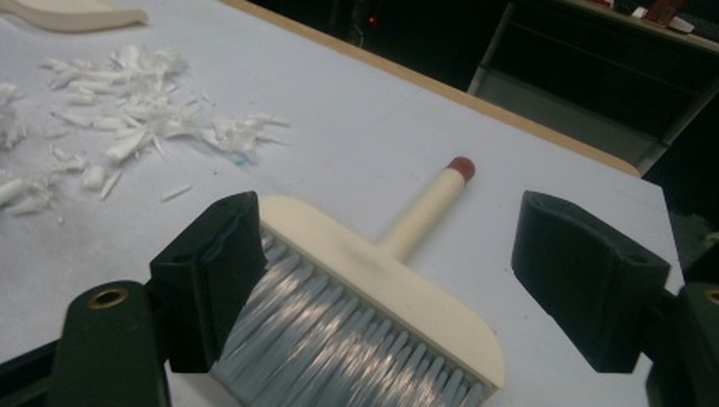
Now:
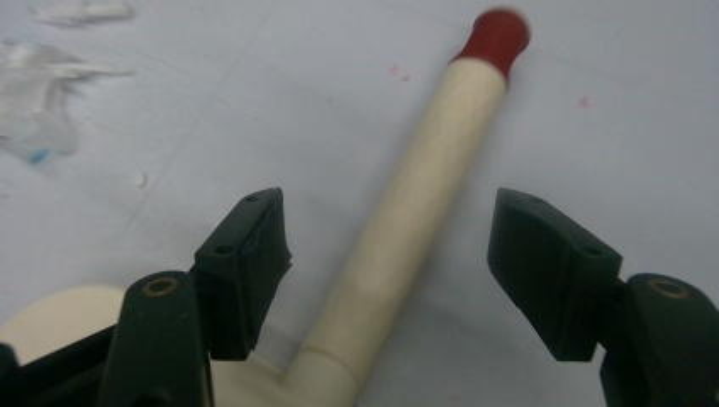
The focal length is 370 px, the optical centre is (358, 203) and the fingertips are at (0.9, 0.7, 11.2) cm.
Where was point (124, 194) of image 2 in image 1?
[282, 186]
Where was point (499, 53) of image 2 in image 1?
[463, 170]
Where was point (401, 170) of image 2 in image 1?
[418, 201]
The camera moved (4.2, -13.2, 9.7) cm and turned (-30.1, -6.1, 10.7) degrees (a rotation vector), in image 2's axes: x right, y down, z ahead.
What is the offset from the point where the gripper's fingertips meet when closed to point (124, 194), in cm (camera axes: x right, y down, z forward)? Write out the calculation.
Same point in image 1: (282, 186)
Lens distortion: small
With the camera's turn undone = (282, 186) rotated by (30.1, 6.1, -10.7) degrees = (291, -17)
Disparity in y = -17 - 194 = -211 px
Pixels from centre = -17 - 203 = -220 px
Depth = (focal length * move down - pixels from centre * move ahead) / disparity = (370 * (-13.2) - (-220) * 9.7) / (-211) = (-4884 - (-2134)) / (-211) = -2750 / (-211) = 13.0 cm
Right of the camera = (x - centre x) * depth / focal length = (124 - 358) * 13.0 / 370 = -8.2 cm
Down from the camera = (y - centre y) * depth / focal length = (194 - 203) * 13.0 / 370 = -0.3 cm
From the fingertips = (right, down, depth) - fingertips = (-8.2, -0.3, 13.0) - (0.9, 0.7, 11.2) = (-9.1, -1.0, 1.8) cm
Between the fingers? no
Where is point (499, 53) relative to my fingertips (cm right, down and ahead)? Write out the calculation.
Same point in image 1: (463, 170)
Lens distortion: small
With the camera's turn undone = (463, 170) rotated by (30.1, 6.1, -10.7) degrees = (507, -96)
Disparity in y = -96 - 53 = -149 px
Pixels from centre = -96 - 203 = -299 px
Depth = (focal length * move down - pixels from centre * move ahead) / disparity = (370 * (-13.2) - (-299) * 9.7) / (-149) = (-4884 - (-2900.3)) / (-149) = -1983.7 / (-149) = 13.3 cm
Right of the camera = (x - centre x) * depth / focal length = (499 - 358) * 13.3 / 370 = 5.1 cm
Down from the camera = (y - centre y) * depth / focal length = (53 - 203) * 13.3 / 370 = -5.4 cm
From the fingertips = (right, down, depth) - fingertips = (5.1, -5.4, 13.3) - (0.9, 0.7, 11.2) = (4.2, -6.1, 2.1) cm
Between the fingers? no
